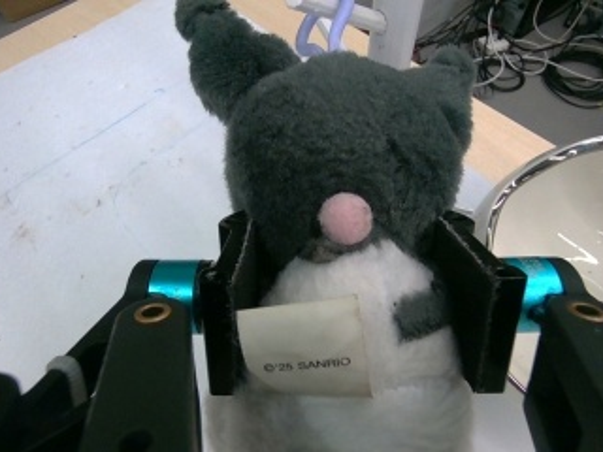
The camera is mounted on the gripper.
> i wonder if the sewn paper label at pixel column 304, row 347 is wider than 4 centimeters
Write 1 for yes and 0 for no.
0
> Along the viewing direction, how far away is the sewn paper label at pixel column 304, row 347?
From the lens, the sewn paper label at pixel column 304, row 347 is about 6.9 centimeters away.
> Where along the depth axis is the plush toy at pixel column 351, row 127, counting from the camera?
The camera is separated from the plush toy at pixel column 351, row 127 by 7.9 centimeters.
